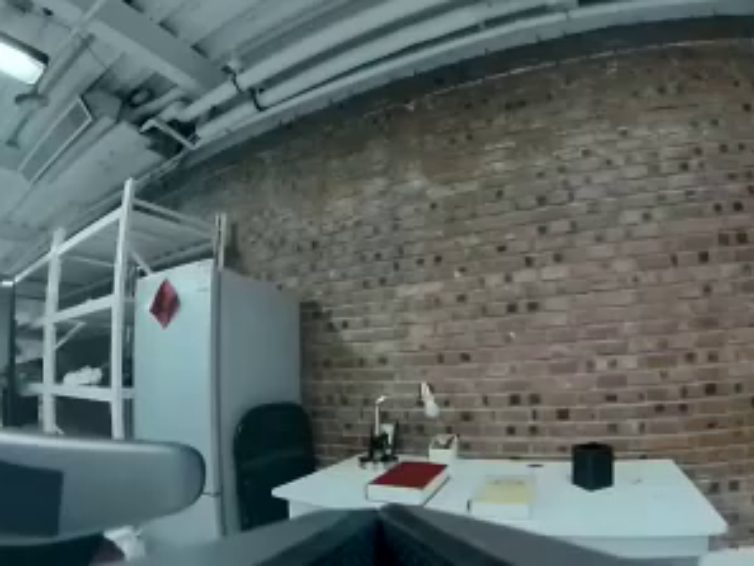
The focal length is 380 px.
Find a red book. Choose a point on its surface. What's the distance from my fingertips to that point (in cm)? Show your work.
Where the fingertips would meet: pixel (352, 499), depth ≈ 10.7 cm
Red book: pixel (410, 483), depth ≈ 101.7 cm
Ahead = object depth − fingertip depth = 101.7 − 10.7 = 91.0 cm
Right of the fingertips ≈ 9.9 cm
Down from the fingertips ≈ 40.4 cm
Total distance = √(ahead² + right² + down²) = √(91.0² + 9.9² + 40.4²) = 100.1 cm
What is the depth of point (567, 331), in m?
1.312
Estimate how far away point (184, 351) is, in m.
1.332
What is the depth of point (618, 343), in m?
1.227
